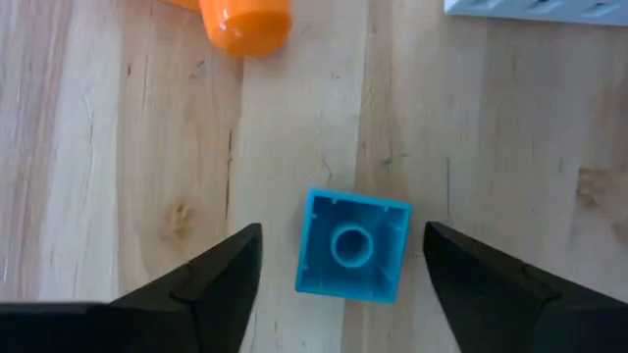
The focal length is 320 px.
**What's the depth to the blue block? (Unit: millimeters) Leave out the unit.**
105

